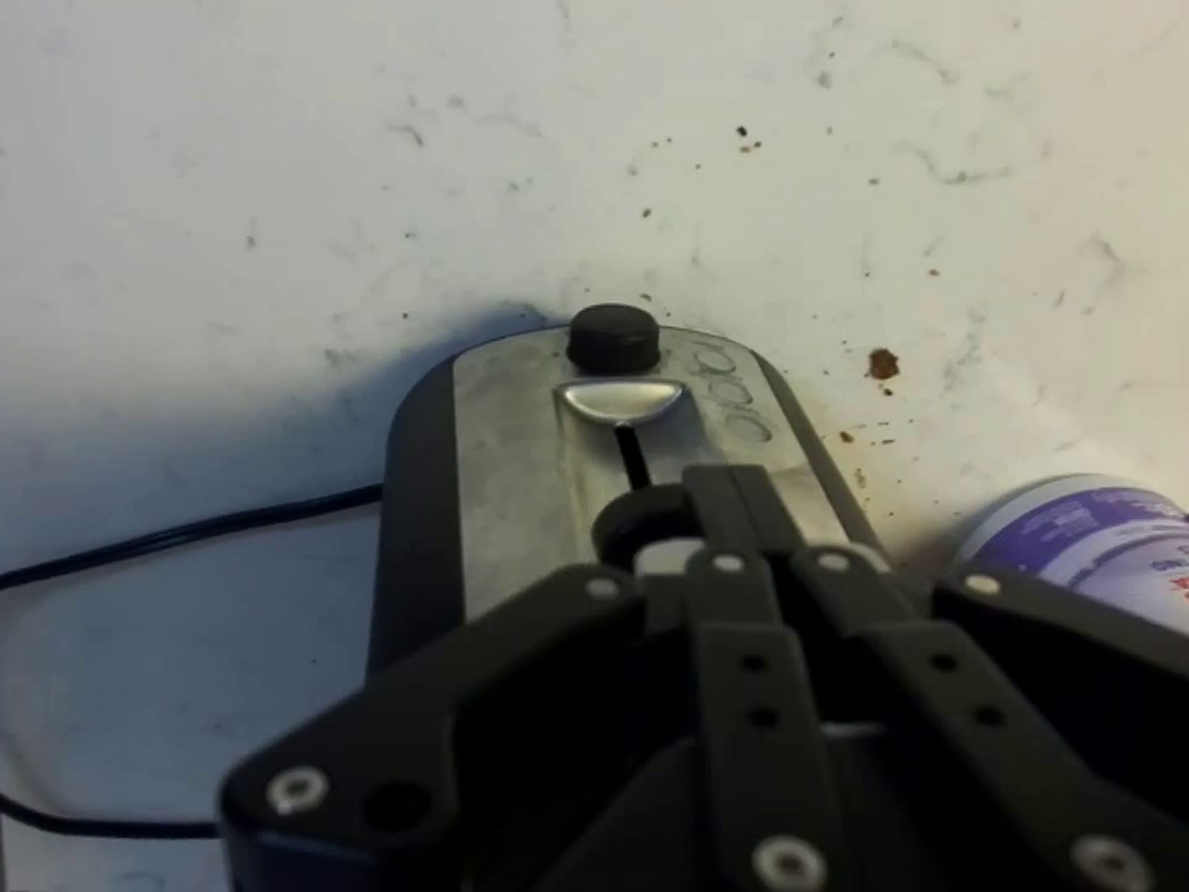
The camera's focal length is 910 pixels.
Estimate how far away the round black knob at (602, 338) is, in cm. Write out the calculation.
Physical size ≈ 2.9 cm
Endpoints: (569, 338), (658, 338)
Size in the image = 658 - 569 = 89 px
Depth = focal length * physical size / size in the image = 910 * 2.9 / 89 = 29.7 cm
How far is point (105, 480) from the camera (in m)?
0.340
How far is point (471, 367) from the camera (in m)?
0.305
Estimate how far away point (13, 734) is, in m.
0.400
